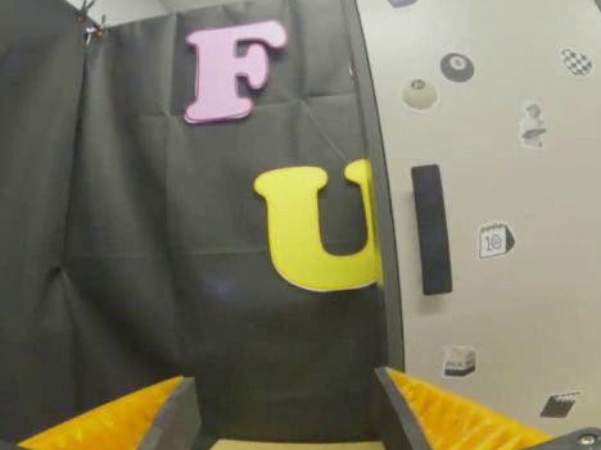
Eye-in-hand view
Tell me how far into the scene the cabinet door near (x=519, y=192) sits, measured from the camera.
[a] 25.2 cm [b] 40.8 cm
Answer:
b
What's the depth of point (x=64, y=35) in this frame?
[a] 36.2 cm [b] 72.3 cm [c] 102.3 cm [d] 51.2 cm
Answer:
c
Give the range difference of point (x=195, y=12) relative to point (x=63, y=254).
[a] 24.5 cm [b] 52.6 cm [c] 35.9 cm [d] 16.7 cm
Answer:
d
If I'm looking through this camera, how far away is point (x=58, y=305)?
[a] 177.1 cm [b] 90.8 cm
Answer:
b
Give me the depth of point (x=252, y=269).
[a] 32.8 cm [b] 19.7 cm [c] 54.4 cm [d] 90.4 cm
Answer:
d
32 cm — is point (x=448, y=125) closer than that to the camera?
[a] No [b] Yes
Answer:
a
